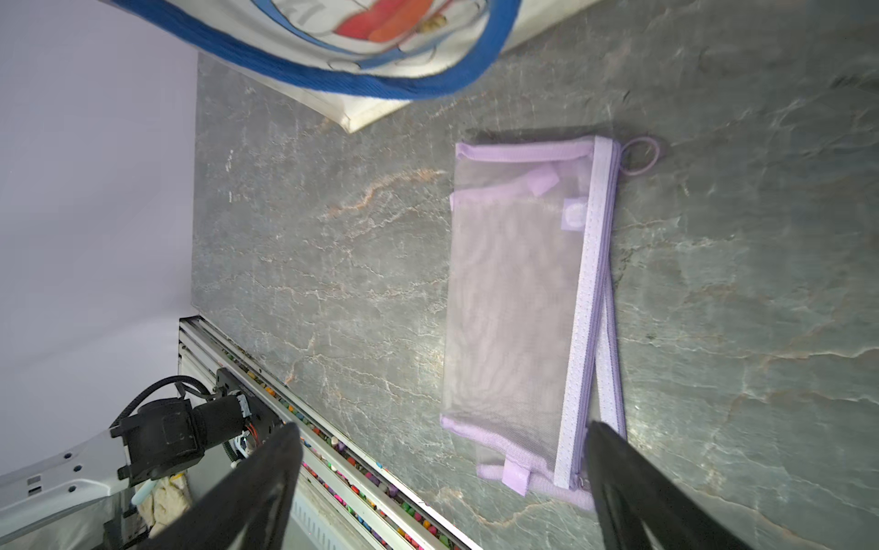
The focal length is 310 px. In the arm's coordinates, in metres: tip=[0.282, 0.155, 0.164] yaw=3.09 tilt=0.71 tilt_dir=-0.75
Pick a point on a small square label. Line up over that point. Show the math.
Small square label: at (573, 212)
Spot straight below the gripper: (558, 338)
Offset right in the picture ≈ 0.009 m
Offset up in the picture ≈ 0.084 m
Picture right, in the arm's axes = (cos(yaw), sin(yaw)) = (cos(3.09), sin(3.09)) = (-0.999, 0.052)
Picture up, in the arm's axes = (-sin(yaw), cos(yaw)) = (-0.052, -0.999)
Move = offset right × picture right + offset up × picture up = 0.009 × (-0.999, 0.052) + 0.084 × (-0.052, -0.999) = (-0.013, -0.083) m
Target = tip + move = (0.282, 0.155) + (-0.013, -0.083) = (0.269, 0.072) m
Distance to move = √((-0.013)² + (-0.083)²) = 0.084 m
Lined up before the move (within 0.02 m)? 0.084 ≥ 0.02, so no
